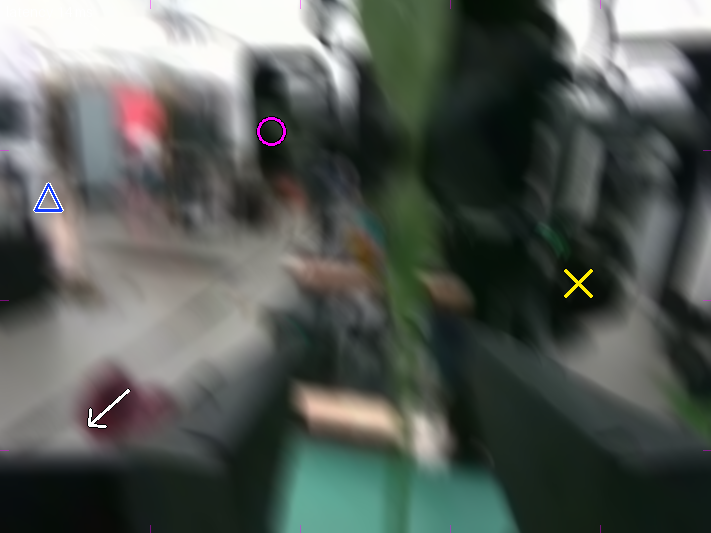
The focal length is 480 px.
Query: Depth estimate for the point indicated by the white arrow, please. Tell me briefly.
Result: 0.28 m.
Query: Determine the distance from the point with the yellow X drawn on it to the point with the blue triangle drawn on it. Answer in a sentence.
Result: That's roughly 4.19 m.
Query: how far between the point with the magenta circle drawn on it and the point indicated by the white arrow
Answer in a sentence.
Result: That's roughly 0.21 m.
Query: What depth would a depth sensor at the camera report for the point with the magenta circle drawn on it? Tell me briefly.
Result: Close to 0.21 m.
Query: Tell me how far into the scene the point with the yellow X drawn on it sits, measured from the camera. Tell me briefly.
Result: Maybe 1.76 m.
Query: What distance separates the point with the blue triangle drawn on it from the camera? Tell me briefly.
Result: Close to 4.04 m.
